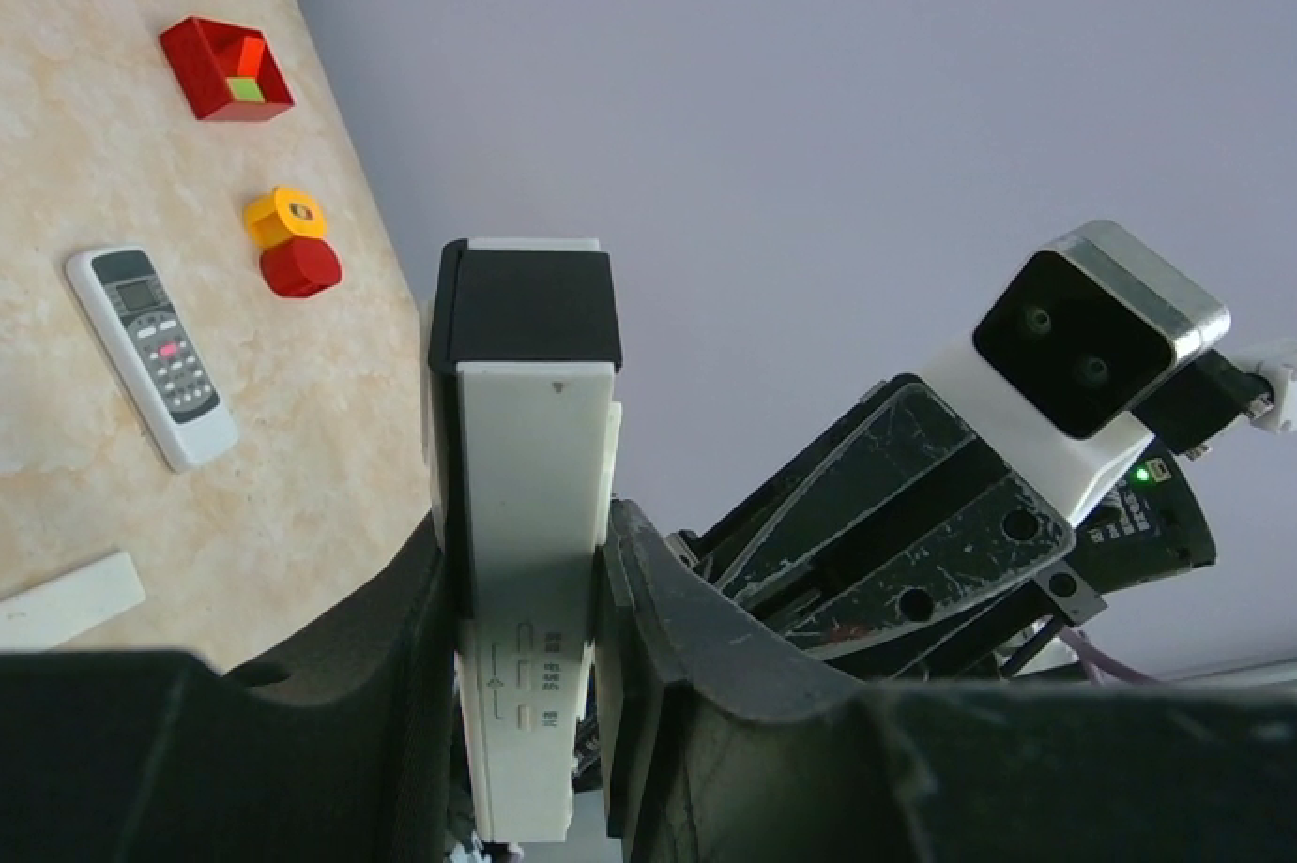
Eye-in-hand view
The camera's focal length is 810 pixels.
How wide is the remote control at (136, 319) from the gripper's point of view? approx. 4.6 centimeters
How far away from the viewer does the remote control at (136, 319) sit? approx. 45.7 centimeters
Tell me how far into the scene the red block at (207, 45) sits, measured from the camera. approx. 58.1 centimeters
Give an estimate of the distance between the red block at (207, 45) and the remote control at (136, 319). approx. 24.6 centimeters
